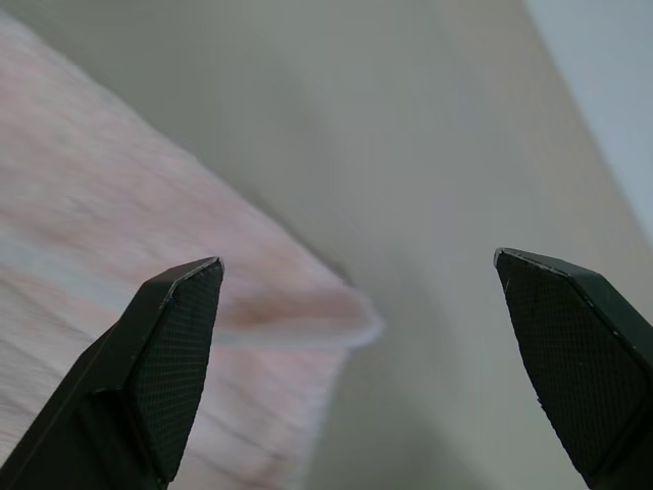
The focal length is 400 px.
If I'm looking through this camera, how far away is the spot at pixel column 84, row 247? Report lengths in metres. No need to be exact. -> I'd say 0.13 m.
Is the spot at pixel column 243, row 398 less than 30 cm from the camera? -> Yes
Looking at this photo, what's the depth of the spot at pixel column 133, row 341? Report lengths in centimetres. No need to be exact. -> 6 cm.
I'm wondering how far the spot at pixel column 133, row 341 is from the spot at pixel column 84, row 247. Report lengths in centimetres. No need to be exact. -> Best guess: 8 cm.
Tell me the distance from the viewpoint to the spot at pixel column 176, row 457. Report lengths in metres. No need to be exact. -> Approximately 0.07 m.
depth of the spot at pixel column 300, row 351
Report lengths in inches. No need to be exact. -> Estimated at 7 in.
